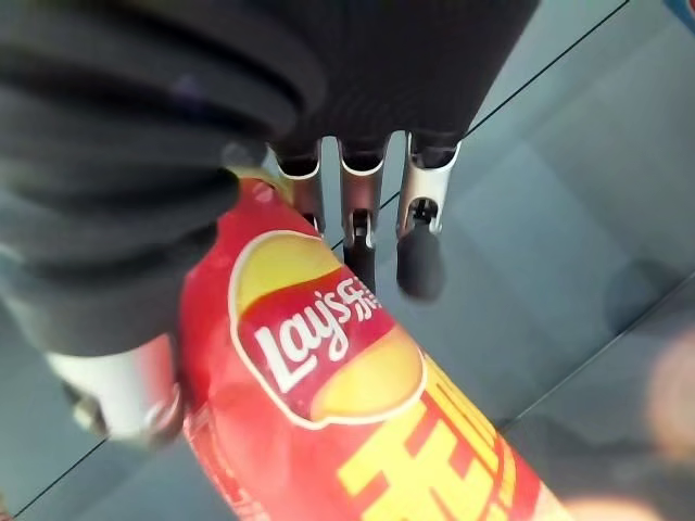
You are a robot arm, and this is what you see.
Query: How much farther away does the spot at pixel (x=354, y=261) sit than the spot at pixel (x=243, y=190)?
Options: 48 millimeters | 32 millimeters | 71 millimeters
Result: 48 millimeters
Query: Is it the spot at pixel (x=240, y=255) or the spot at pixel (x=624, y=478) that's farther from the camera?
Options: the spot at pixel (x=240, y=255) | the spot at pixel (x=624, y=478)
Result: the spot at pixel (x=624, y=478)
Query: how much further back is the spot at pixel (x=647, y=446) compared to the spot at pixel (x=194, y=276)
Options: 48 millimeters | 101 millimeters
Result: 101 millimeters
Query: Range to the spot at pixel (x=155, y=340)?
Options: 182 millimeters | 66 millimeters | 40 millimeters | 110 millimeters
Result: 66 millimeters
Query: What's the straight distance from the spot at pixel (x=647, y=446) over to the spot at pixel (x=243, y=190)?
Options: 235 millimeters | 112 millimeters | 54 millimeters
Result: 235 millimeters
